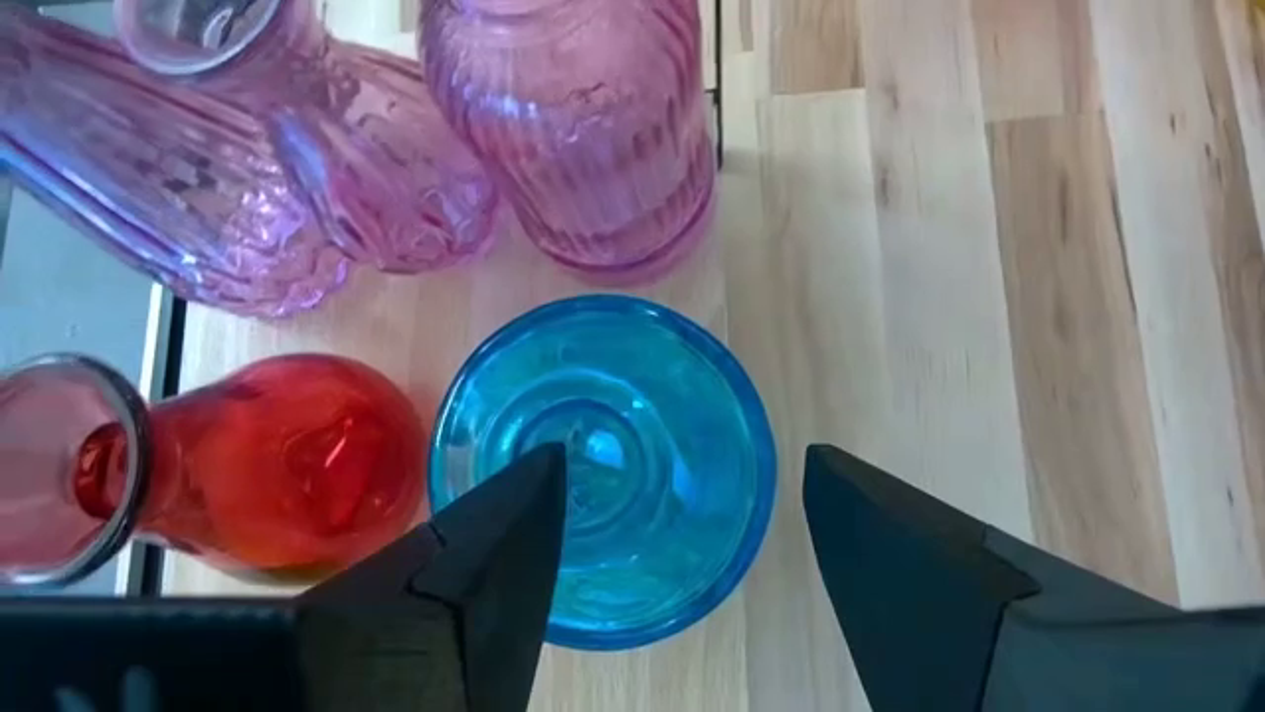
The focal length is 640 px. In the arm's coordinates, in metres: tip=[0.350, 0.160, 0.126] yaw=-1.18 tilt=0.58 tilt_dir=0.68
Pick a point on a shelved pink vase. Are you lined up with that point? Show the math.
Shelved pink vase: pixel (139, 155)
Spot straight below the gripper: (703, 475)
Gap right in the picture ≈ -0.131 m
Gap up in the picture ≈ 0.074 m
Picture right, in the arm's axes = (cos(yaw), sin(yaw)) = (cos(-1.18), sin(-1.18)) = (0.381, -0.925)
Picture up, in the arm's axes = (-sin(yaw), cos(yaw)) = (0.925, 0.381)
Move = gap right · picture right + gap up · picture up = -0.131 · (0.381, -0.925) + 0.074 · (0.925, 0.381) = (0.019, 0.149) m
New position = tip + move = (0.350, 0.160) + (0.019, 0.149) = (0.369, 0.309) m
Distance to move = √(0.019² + 0.149²) = 0.150 m
Lined up (within 0.02 m)? 0.150 ≥ 0.02, so no
